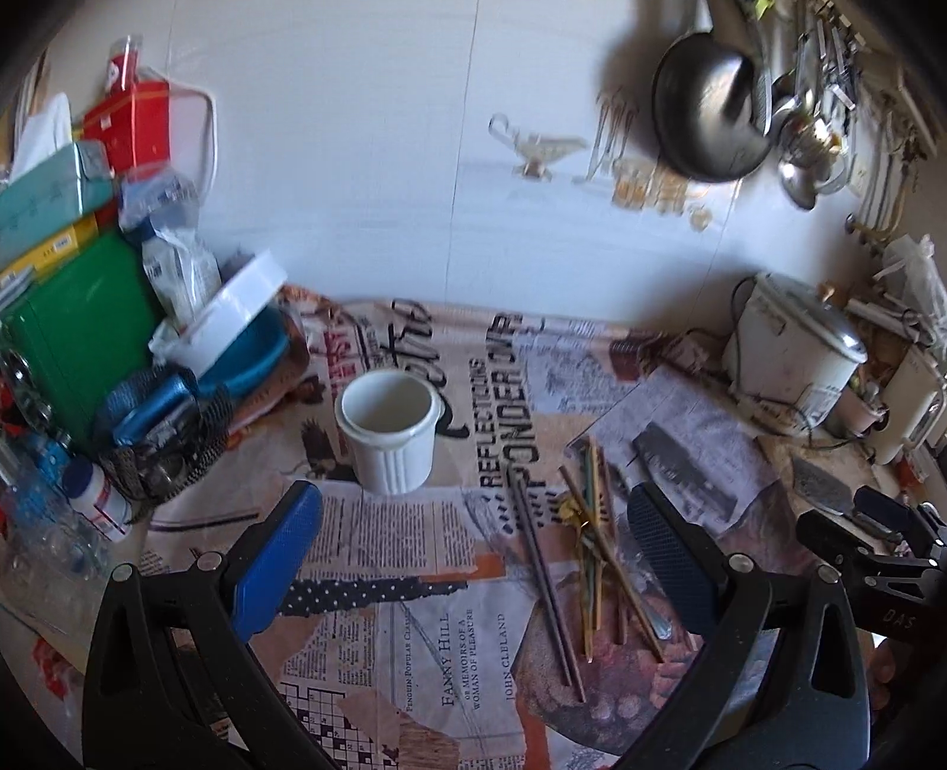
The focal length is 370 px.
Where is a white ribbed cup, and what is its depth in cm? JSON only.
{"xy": [389, 413], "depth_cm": 33.5}
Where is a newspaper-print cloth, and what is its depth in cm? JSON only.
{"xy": [406, 645], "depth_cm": 22.9}
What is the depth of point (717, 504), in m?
0.358
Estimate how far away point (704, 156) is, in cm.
33.4
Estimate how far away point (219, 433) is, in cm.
29.9
